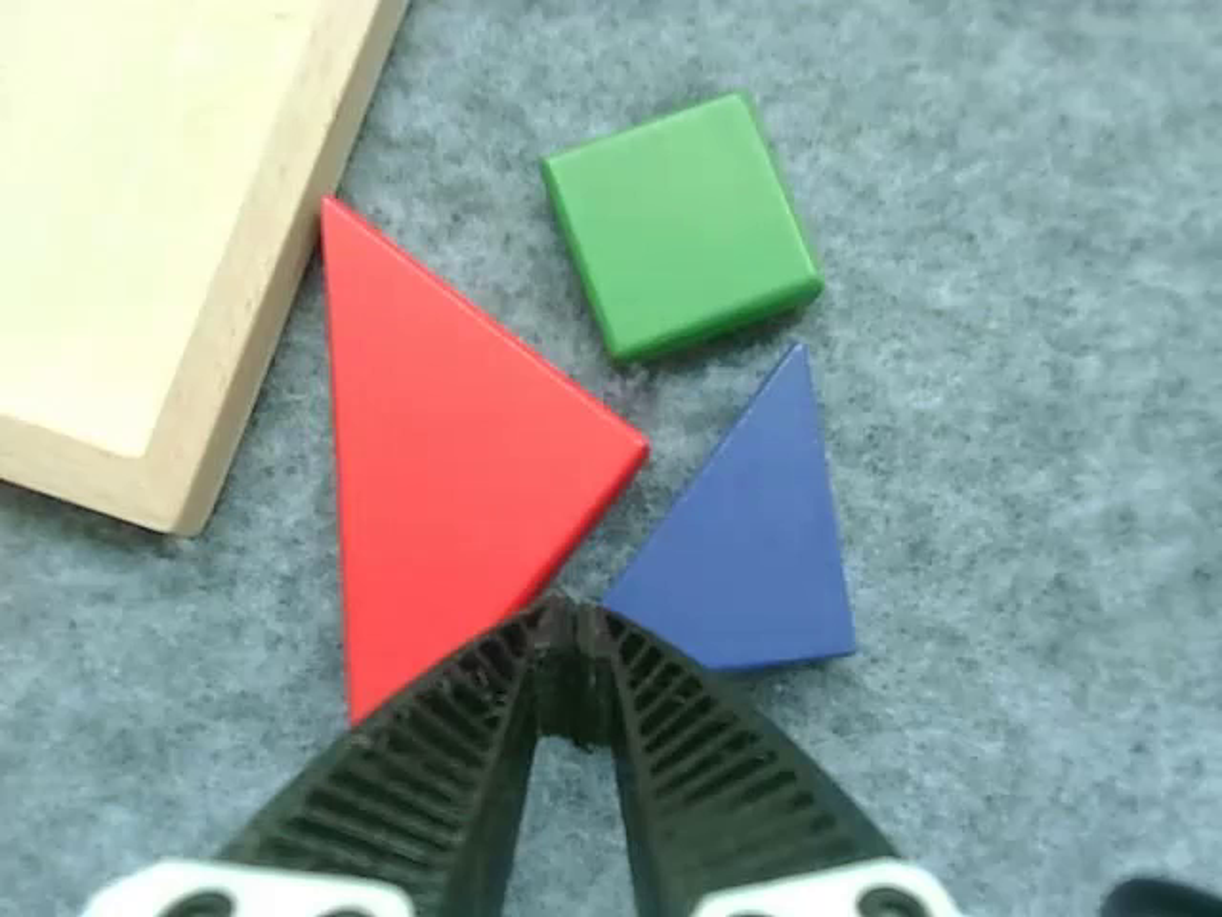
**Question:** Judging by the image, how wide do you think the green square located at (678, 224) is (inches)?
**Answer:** Something like 1.3 in.

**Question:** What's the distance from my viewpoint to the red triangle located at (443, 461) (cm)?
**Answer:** 13.0 cm from the camera.

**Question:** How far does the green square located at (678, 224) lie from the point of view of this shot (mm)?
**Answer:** 133 mm or so.

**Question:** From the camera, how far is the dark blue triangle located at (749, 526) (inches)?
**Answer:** It's roughly 4.9 in from the lens.

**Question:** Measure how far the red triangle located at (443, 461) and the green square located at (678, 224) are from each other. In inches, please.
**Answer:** About 2.0 in, straight-line.

